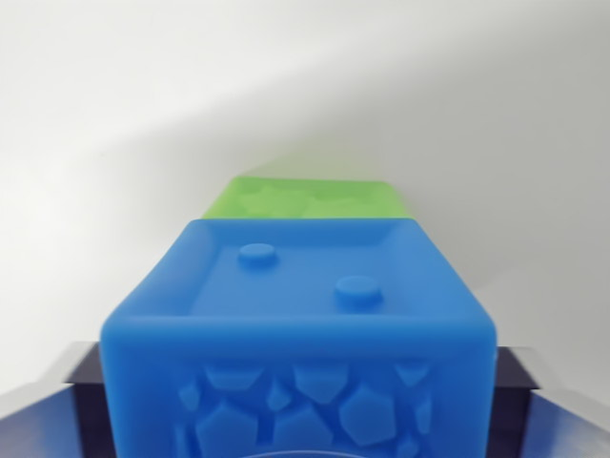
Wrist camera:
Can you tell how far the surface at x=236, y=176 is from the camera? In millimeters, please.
160 millimeters or so.
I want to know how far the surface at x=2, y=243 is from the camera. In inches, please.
Maybe 6.6 inches.
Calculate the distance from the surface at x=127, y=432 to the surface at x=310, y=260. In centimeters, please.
Looks like 4.1 centimeters.
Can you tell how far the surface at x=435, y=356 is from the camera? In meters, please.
Around 0.068 meters.
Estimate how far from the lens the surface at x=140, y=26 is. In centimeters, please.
It's about 14.7 centimeters away.
